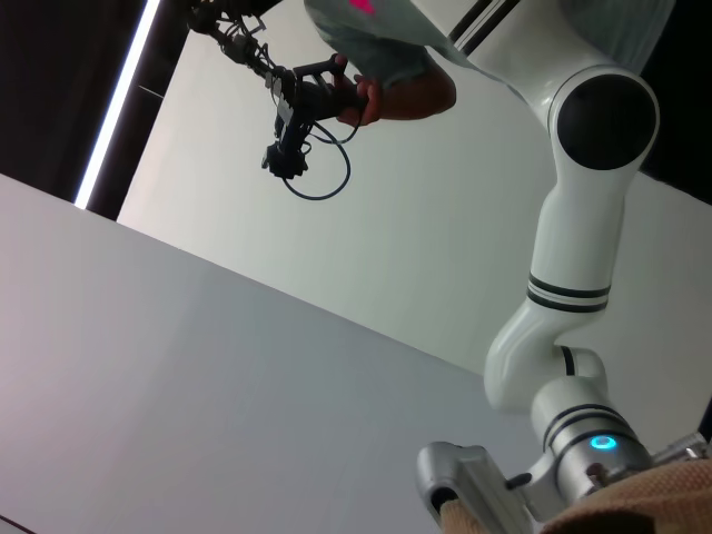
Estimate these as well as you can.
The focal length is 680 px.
> How far from the camera would you say pixel <362, 248> is? (in feet) A rough figure will do.
9
> Work out how far pixel <124, 90> is from the camera's viewpoint. (in feet) A rough figure will do.
14
> How far is pixel <302, 327> to pixel <255, 139>? (in feet) A rough figure will do.
7
> How far does pixel <255, 139> lie from the point of view of this shot? (in feet) A rough figure will do.
9
